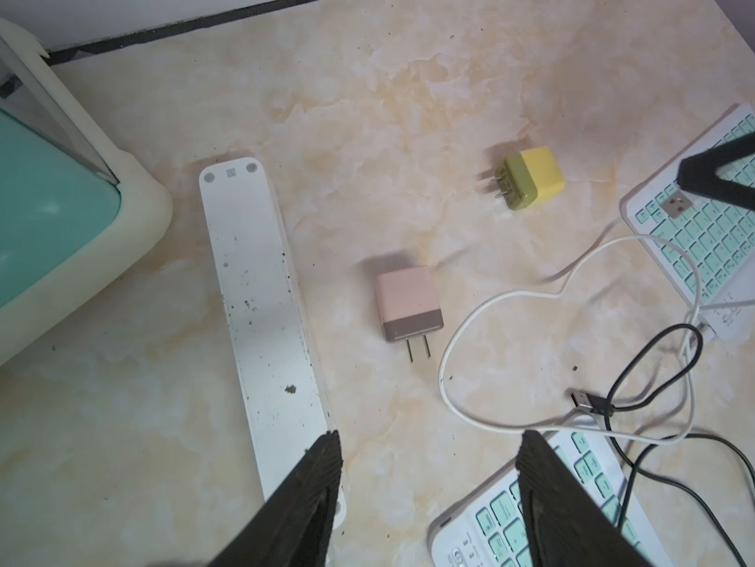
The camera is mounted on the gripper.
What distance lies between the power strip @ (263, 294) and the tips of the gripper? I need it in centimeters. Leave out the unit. 14.9
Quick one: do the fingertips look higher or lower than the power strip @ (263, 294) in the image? lower
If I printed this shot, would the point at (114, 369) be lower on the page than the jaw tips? no
